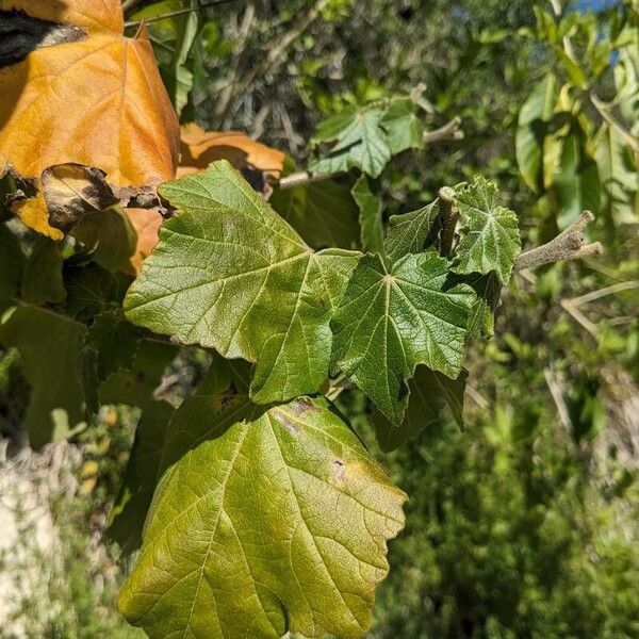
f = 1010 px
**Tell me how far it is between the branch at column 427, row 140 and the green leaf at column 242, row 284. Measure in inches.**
The green leaf at column 242, row 284 lies at a distance from the branch at column 427, row 140 of about 9.3 inches.

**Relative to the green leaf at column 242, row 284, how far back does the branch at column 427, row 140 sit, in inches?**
Seen from the camera, the branch at column 427, row 140 lies further off than the green leaf at column 242, row 284 by about 7.9 inches.

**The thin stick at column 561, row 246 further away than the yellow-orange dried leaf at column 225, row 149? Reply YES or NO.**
NO.

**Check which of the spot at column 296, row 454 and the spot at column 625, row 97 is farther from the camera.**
Out of the spot at column 296, row 454 and the spot at column 625, row 97, the one further from the camera is the spot at column 625, row 97.

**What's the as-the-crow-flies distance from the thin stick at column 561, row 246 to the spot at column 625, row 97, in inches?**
The 3D distance between the thin stick at column 561, row 246 and the spot at column 625, row 97 comes to 10.7 inches.

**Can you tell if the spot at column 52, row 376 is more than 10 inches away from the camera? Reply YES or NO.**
YES.

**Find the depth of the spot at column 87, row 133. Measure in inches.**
The spot at column 87, row 133 has a depth from the camera of 15.4 inches.

